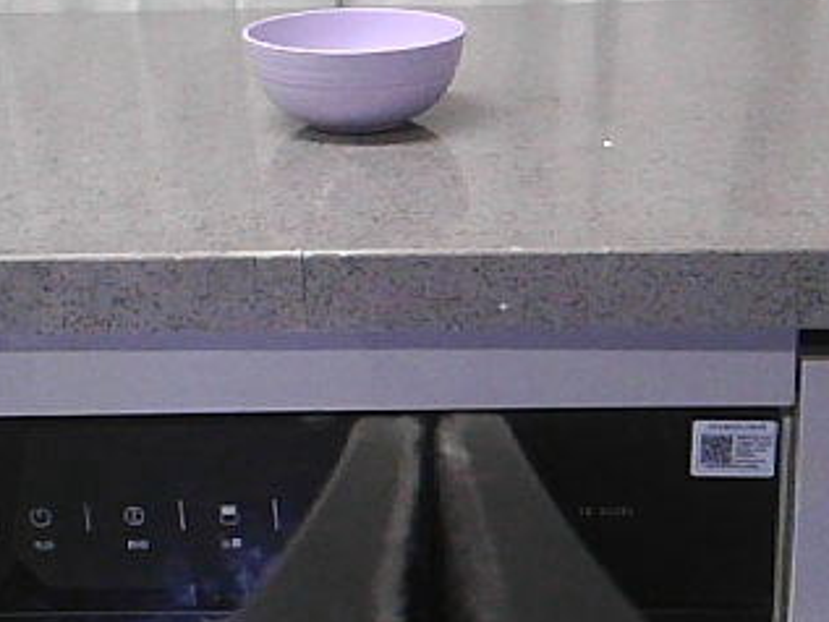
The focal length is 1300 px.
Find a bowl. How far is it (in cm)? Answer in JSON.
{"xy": [356, 71], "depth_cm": 72.0}
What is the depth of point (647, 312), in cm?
58.2
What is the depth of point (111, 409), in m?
0.629
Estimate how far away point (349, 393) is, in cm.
62.0
